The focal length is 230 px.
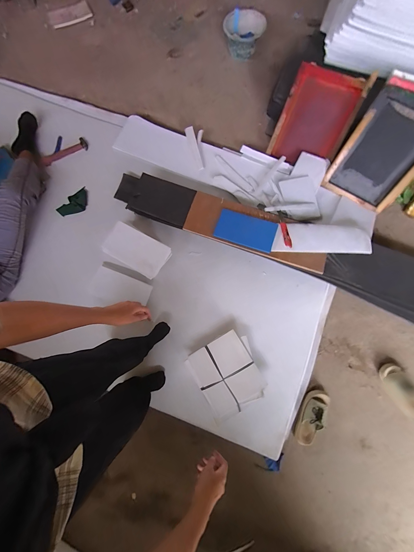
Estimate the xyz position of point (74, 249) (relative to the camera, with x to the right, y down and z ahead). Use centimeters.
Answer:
(-69.6, -14.1, 121.7)

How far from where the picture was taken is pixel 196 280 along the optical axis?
47.88 inches

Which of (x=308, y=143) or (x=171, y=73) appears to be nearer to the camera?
(x=308, y=143)

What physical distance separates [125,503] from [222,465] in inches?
33.00

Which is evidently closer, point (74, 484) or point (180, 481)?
point (74, 484)

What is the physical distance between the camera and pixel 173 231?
119.0 cm

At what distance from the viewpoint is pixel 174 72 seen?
60.74 inches

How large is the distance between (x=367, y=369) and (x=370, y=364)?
0.107ft

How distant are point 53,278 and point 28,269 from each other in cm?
14.1

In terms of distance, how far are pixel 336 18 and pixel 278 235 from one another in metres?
1.447

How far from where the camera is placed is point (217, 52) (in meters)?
1.526

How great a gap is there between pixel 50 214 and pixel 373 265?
1.707 meters

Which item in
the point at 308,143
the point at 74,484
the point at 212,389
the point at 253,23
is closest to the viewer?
the point at 74,484

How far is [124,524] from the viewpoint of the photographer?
961 millimetres

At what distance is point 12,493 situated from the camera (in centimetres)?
20.6

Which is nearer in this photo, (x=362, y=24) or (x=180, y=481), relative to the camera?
(x=180, y=481)

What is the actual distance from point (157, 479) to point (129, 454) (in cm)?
16.3

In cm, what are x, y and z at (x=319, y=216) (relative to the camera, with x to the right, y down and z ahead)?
(59.5, -31.3, 122.1)

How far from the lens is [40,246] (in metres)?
1.229

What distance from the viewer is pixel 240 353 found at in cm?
103.3

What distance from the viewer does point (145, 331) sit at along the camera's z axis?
1.108 m

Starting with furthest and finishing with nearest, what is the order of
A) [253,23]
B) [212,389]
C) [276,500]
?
[253,23], [276,500], [212,389]

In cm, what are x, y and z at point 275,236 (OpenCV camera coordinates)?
(33.1, -18.9, 111.3)
